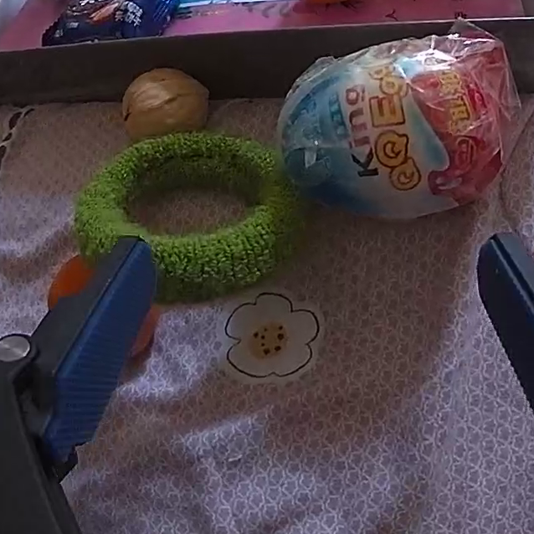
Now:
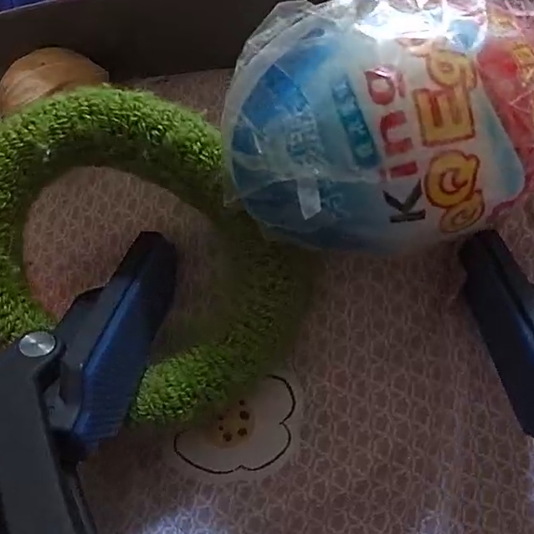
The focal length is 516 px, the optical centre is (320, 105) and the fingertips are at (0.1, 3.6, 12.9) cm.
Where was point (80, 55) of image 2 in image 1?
[189, 76]
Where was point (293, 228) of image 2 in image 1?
[305, 183]
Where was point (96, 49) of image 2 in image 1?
[201, 73]
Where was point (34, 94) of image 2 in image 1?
[156, 100]
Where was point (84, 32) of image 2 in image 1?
[192, 60]
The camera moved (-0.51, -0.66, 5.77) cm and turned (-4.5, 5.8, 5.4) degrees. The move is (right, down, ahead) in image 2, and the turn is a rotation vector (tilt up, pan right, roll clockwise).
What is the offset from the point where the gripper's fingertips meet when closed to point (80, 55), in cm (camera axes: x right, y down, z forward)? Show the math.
Match in image 1: (189, 76)
Lens distortion: too large to triangulate
Estimated depth ~ 13.5 cm
Right of the camera ~ -6.8 cm
Down from the camera ~ -1.4 cm
From the fingertips = (right, down, depth) - fingertips = (-6.8, -1.4, 13.5) - (0.1, 3.6, 12.9) = (-6.9, -5.0, 0.6) cm
Would the fingertips close on that exact spot? no
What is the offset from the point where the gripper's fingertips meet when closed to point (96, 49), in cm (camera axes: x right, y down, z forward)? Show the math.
Match in image 1: (201, 73)
Lens distortion: too large to triangulate
Estimated depth ~ 13.8 cm
Right of the camera ~ -6.5 cm
Down from the camera ~ -1.6 cm
From the fingertips = (right, down, depth) - fingertips = (-6.5, -1.6, 13.8) - (0.1, 3.6, 12.9) = (-6.6, -5.2, 0.9) cm
Would the fingertips close on that exact spot? no
